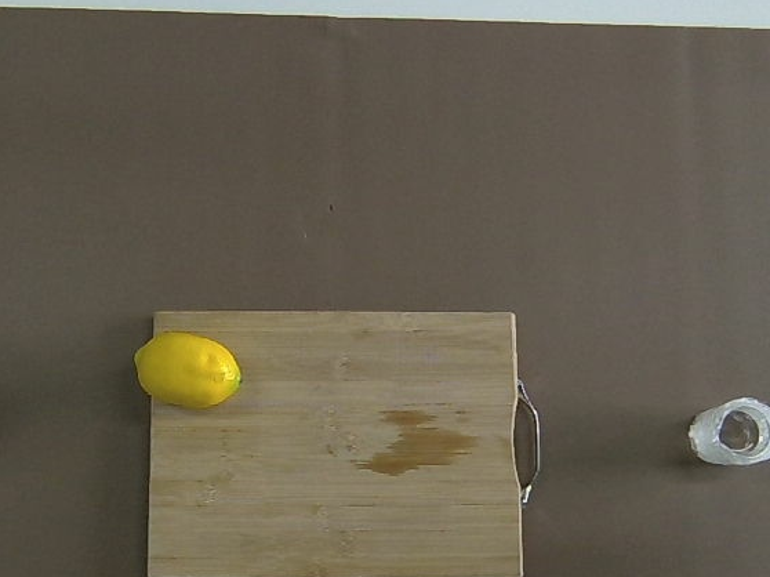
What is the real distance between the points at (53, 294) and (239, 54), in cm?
29.7
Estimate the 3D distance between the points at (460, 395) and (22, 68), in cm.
53.1
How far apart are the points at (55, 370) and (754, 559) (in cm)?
66.4
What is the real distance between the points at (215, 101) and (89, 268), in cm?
20.6
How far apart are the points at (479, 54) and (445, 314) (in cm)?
26.4
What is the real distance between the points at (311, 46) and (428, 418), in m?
0.386
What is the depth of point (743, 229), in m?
0.901
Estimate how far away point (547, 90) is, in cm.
92.6
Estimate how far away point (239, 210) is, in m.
0.900
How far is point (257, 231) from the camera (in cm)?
89.9
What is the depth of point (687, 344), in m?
0.892
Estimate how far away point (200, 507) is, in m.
0.847
